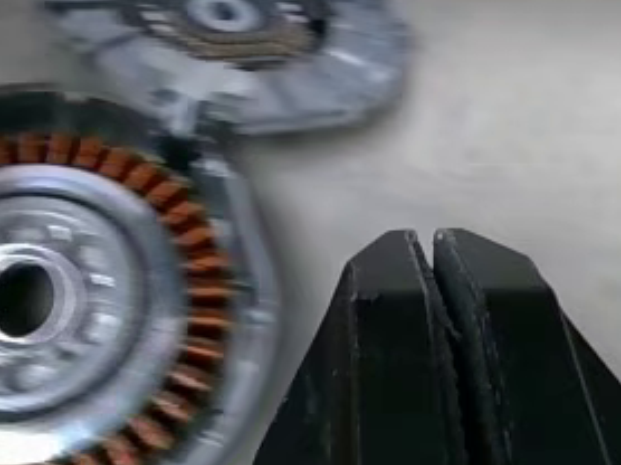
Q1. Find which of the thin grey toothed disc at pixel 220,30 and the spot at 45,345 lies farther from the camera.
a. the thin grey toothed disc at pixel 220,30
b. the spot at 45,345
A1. a. the thin grey toothed disc at pixel 220,30

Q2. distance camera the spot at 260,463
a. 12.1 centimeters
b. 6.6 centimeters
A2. b. 6.6 centimeters

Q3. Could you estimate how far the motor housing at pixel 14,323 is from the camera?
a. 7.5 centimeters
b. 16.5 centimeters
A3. b. 16.5 centimeters

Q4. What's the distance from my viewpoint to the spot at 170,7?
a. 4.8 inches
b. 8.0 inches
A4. b. 8.0 inches

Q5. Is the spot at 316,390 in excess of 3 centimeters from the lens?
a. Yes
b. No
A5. a. Yes

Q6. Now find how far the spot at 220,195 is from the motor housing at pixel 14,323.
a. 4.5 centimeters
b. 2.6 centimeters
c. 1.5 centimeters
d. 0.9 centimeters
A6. a. 4.5 centimeters

